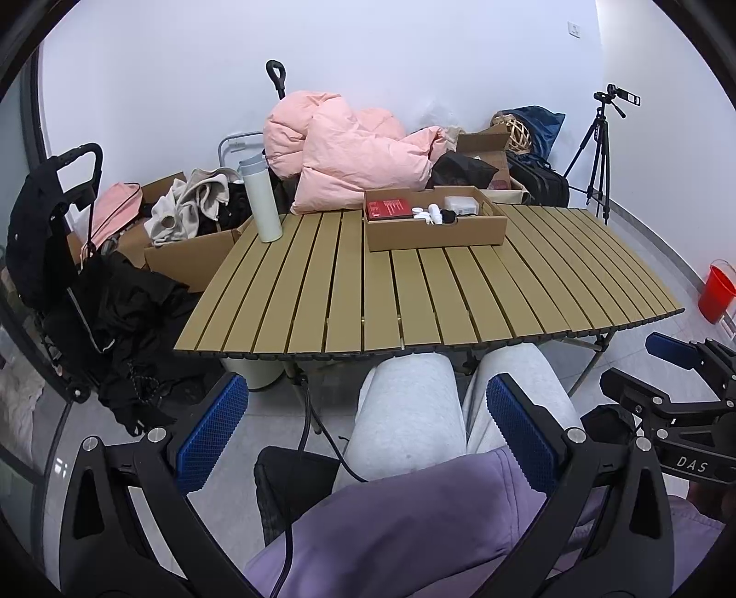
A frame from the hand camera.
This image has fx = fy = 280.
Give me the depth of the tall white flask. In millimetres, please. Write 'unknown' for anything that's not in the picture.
572mm
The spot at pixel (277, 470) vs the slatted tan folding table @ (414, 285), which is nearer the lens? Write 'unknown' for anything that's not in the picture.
The spot at pixel (277, 470)
